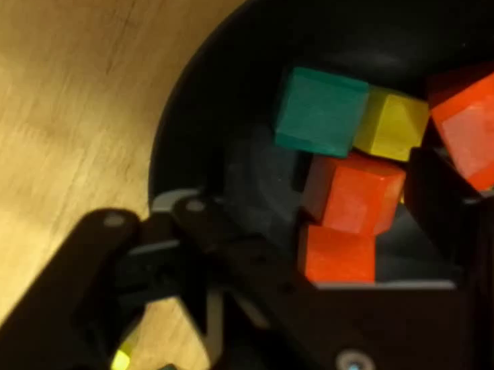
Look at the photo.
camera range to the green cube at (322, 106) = 19.6 cm
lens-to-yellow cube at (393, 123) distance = 19.9 cm
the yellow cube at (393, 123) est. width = 2.6 cm
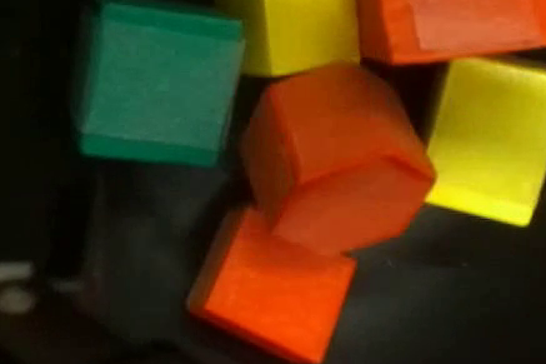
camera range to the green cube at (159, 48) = 19.3 cm
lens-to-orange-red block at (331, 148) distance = 19.4 cm
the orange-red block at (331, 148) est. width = 3.9 cm
